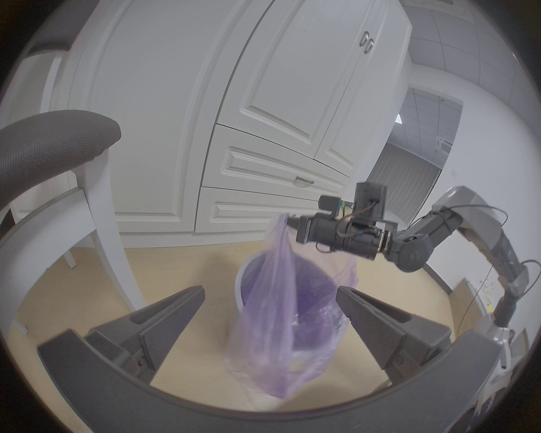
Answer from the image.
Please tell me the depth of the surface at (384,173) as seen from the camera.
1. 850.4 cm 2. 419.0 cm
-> 2.
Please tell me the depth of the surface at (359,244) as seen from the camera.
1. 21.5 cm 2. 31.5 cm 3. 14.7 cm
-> 1.
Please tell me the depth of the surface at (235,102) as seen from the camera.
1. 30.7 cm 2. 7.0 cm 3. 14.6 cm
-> 1.
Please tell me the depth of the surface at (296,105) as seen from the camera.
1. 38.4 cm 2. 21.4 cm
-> 1.
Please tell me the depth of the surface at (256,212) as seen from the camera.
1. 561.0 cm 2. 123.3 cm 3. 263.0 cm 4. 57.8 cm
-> 4.
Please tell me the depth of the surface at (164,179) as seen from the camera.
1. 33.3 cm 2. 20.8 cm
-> 1.
